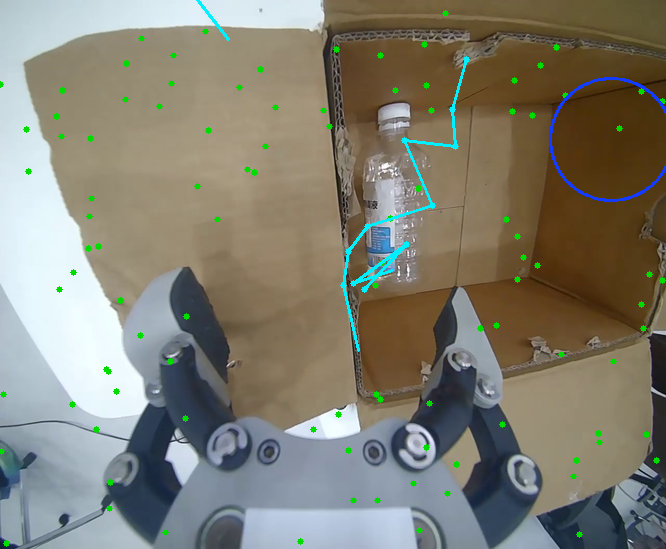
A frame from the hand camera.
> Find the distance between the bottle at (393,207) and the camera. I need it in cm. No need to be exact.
24 centimetres
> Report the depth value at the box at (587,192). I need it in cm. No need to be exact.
25 centimetres
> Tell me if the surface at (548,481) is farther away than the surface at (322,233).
Yes
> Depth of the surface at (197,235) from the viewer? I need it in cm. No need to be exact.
13 centimetres
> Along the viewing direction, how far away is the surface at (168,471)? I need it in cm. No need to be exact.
8 centimetres
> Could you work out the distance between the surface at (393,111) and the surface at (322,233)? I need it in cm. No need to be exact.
17 centimetres
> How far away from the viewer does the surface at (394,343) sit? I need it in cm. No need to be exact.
25 centimetres
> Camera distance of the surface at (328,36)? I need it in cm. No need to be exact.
11 centimetres
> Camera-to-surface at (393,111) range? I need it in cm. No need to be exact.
23 centimetres
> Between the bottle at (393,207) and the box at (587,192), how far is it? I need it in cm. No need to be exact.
23 centimetres
